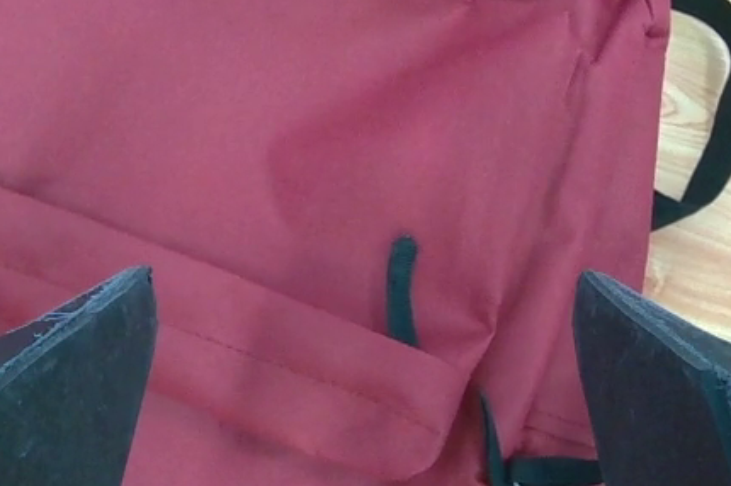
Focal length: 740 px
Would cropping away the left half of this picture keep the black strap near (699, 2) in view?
Yes
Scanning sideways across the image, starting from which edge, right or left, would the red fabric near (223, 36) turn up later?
Right
